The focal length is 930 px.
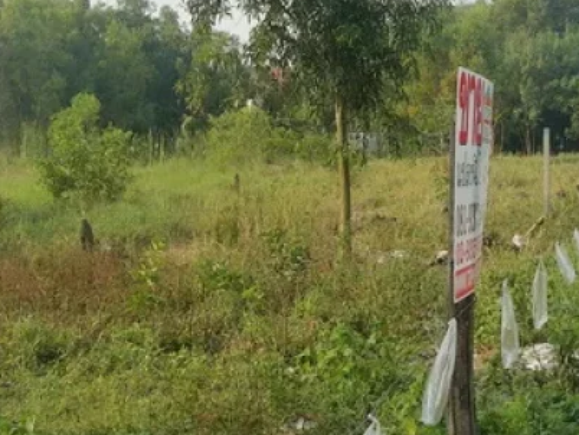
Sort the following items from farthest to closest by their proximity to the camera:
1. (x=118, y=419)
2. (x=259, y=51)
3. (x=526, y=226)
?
(x=526, y=226) > (x=259, y=51) > (x=118, y=419)

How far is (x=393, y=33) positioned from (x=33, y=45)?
27546 millimetres

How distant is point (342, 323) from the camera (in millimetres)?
6575

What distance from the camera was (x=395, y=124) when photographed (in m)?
9.22

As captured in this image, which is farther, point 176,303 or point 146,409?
point 176,303

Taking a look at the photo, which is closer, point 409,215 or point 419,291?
point 419,291

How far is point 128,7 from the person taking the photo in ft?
153

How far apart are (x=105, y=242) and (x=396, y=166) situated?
13.3 meters

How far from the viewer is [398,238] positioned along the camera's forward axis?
36.2 ft

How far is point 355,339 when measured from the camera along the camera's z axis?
19.5 feet

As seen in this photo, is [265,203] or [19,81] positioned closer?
[265,203]

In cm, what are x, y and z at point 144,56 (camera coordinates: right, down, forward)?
(-608, -673, 3935)

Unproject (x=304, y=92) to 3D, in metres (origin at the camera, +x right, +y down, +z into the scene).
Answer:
(0.14, -1.18, 8.90)

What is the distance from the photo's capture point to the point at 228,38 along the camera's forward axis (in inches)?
351

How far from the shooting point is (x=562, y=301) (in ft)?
22.6

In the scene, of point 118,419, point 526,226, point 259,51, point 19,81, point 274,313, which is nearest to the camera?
point 118,419

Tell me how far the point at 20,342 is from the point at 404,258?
4013 mm

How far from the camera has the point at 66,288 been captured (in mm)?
7999

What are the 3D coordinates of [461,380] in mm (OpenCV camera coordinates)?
(597, 567, 3200)

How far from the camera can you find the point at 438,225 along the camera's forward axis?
1211cm

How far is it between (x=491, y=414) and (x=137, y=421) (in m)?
1.80

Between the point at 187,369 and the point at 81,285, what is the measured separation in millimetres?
2768

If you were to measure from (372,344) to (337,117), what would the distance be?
137 inches
